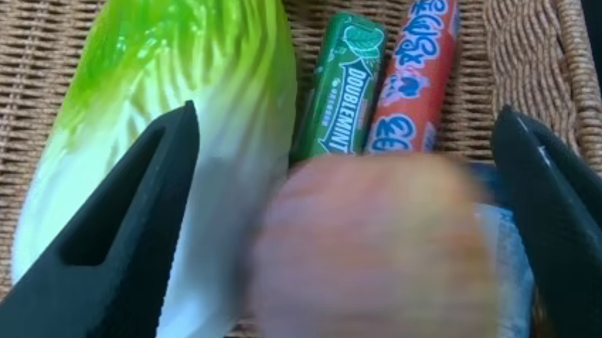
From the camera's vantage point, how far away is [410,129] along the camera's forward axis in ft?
0.667

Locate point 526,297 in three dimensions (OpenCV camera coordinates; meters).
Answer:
(0.083, 0.047, 0.169)

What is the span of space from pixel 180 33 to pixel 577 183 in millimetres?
122

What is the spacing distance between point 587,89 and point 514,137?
0.089 m

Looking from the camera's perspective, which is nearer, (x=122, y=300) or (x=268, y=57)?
(x=122, y=300)

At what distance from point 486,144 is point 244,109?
5.60 inches

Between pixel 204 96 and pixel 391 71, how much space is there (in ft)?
0.348

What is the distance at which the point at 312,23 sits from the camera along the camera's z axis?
23.9cm

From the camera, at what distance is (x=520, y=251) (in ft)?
0.561

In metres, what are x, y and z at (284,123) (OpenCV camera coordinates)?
(-0.006, -0.017, 0.167)

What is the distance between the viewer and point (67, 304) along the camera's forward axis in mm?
77

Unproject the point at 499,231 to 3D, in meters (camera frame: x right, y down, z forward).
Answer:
(0.075, 0.023, 0.173)

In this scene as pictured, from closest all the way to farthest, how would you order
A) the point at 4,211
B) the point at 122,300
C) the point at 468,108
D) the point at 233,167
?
the point at 122,300, the point at 233,167, the point at 4,211, the point at 468,108

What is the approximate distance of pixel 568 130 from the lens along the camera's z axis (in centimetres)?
18.7

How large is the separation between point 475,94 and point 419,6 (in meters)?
0.057

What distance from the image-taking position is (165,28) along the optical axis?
0.493 feet

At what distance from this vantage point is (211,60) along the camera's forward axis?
149 mm

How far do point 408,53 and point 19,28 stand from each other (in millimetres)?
193

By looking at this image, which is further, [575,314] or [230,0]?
[230,0]

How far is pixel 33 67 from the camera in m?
0.222

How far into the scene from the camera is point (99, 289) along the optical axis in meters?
0.079

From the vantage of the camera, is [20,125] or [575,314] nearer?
[575,314]

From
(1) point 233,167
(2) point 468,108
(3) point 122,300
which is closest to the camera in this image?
(3) point 122,300
